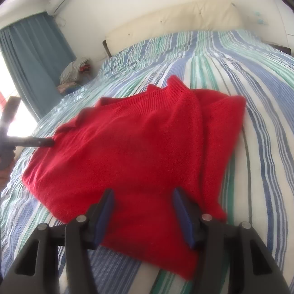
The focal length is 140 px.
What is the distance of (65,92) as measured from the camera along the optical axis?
5.641 ft

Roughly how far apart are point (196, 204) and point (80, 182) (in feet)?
0.381

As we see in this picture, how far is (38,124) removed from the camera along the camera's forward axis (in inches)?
34.48

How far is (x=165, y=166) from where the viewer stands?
113 millimetres

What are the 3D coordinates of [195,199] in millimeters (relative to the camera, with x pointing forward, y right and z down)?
(85, 32, 35)

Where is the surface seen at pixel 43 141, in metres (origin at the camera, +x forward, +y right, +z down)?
(0.214, -0.199, -0.014)

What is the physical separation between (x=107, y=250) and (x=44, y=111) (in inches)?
80.03

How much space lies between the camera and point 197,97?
0.159 m

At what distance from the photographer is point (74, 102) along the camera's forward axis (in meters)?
0.686

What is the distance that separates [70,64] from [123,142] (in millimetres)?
2308

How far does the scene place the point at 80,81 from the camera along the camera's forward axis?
6.096 ft

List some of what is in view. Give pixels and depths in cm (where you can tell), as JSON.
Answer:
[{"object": "striped bedspread", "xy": [277, 126]}, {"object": "red sweater", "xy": [141, 154], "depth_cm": 12.8}, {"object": "headboard", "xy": [171, 25]}]

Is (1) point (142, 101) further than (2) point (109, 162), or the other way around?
(1) point (142, 101)

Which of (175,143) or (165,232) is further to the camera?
(175,143)

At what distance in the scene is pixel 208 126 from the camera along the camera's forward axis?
0.401ft

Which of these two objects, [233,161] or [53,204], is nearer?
[233,161]

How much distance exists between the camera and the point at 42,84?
139.6cm

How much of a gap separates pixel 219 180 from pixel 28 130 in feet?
7.812
